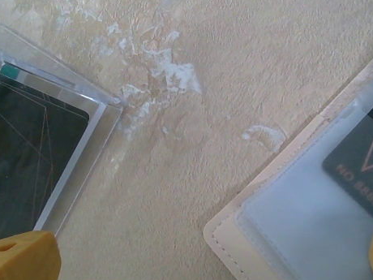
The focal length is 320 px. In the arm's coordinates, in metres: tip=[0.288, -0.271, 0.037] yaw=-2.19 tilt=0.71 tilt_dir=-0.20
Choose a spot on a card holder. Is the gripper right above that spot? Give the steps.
Card holder: at (294, 233)
Spot straight below the gripper: (230, 231)
Offset right in the image ≈ 0.022 m
Offset up in the image ≈ 0.001 m
Image right, in the arm's axes = (cos(yaw), sin(yaw)) = (cos(-2.19), sin(-2.19)) = (-0.580, -0.814)
Image up, in the arm's axes = (-sin(yaw), cos(yaw)) = (0.814, -0.580)
Move = offset right × image right + offset up × image up = 0.022 × (-0.580, -0.814) + 0.001 × (0.814, -0.580) = (-0.012, -0.018) m
New position = tip + move = (0.288, -0.271) + (-0.012, -0.018) = (0.276, -0.289) m
Distance to move = √((-0.012)² + (-0.018)²) = 0.022 m
Lined up (within 0.02 m)? 0.022 ≥ 0.02, so no
